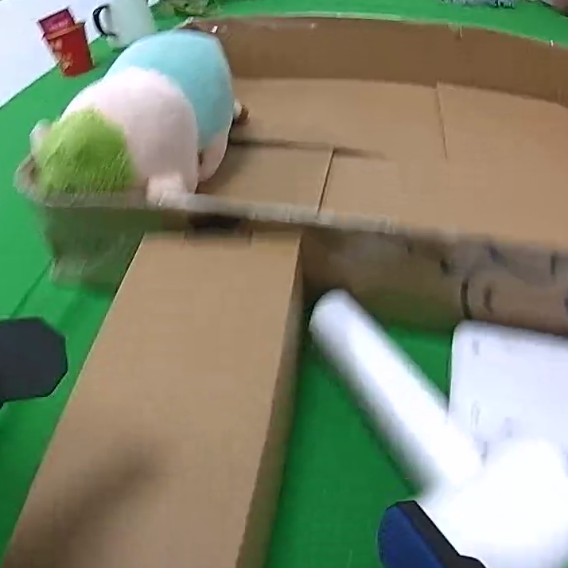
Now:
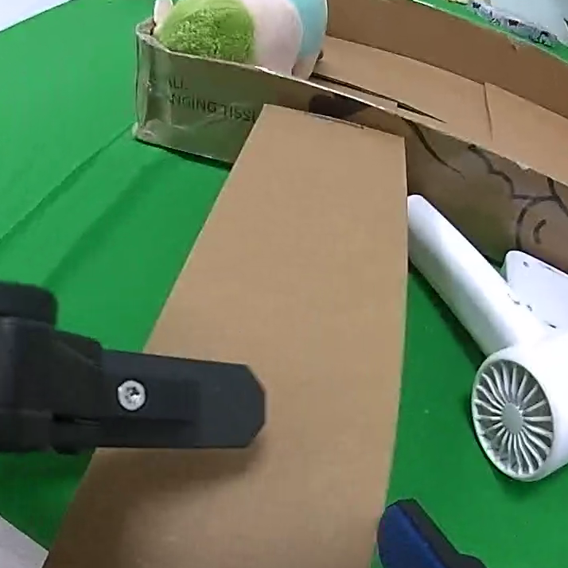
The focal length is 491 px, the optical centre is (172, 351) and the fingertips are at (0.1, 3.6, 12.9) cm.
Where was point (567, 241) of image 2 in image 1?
[527, 301]
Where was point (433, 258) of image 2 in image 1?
[351, 376]
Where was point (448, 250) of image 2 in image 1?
[362, 366]
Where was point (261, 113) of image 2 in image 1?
[139, 249]
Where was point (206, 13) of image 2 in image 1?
[65, 149]
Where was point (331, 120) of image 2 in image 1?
[216, 236]
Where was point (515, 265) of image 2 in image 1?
[462, 350]
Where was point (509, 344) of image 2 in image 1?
[433, 480]
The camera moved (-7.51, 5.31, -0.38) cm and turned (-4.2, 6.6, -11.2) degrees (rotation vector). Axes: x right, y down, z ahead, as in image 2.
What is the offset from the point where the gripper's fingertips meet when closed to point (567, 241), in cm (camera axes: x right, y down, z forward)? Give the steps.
In image 1: (527, 301)
Lens distortion: too large to triangulate
Depth: about 19.6 cm
Right of the camera: about 21.4 cm
Down from the camera: about -6.0 cm
From the fingertips = (right, down, depth) - fingertips = (21.4, -6.0, 19.6) - (0.1, 3.6, 12.9) = (21.3, -9.6, 6.7) cm
Between the fingers? no
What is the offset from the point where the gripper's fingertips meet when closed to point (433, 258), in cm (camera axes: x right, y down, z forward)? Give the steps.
In image 1: (351, 376)
Lens distortion: too large to triangulate
Depth: about 21.0 cm
Right of the camera: about 12.6 cm
Down from the camera: about -4.5 cm
From the fingertips = (right, down, depth) - fingertips = (12.6, -4.5, 21.0) - (0.1, 3.6, 12.9) = (12.5, -8.1, 8.1) cm
Between the fingers? no
